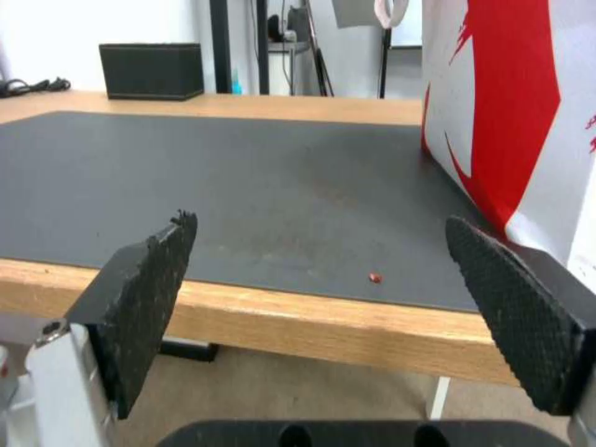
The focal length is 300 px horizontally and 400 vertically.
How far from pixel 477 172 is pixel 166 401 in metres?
1.123

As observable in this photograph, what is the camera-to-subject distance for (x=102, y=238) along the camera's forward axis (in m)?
0.255

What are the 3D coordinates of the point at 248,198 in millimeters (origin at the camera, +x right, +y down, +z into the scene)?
(-52, -18, 307)

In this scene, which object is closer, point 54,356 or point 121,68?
point 54,356

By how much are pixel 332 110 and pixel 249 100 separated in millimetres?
215

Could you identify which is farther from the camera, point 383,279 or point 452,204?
point 452,204

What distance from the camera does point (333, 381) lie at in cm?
109.3

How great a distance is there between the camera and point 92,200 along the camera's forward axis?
0.307 meters

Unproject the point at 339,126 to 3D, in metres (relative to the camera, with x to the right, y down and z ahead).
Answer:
(0.068, -0.121, 0.517)

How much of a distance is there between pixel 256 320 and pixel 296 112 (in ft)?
1.553

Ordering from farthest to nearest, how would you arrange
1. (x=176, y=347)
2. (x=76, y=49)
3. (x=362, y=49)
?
(x=362, y=49)
(x=176, y=347)
(x=76, y=49)

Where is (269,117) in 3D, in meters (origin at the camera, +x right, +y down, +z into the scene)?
(-0.058, -0.149, 0.580)

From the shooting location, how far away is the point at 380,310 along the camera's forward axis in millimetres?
202

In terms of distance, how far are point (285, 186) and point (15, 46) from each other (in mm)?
1042

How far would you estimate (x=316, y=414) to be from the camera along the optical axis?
100.2 centimetres

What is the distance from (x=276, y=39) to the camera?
2.016m

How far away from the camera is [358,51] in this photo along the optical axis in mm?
2845

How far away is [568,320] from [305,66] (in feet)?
8.510

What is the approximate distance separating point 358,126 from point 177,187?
0.314 meters

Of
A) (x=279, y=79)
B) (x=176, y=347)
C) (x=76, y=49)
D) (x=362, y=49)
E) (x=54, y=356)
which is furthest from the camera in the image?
(x=362, y=49)

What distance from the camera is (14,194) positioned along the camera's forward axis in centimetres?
31.7

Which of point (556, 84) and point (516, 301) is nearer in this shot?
point (516, 301)

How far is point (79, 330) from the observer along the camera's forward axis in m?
0.068
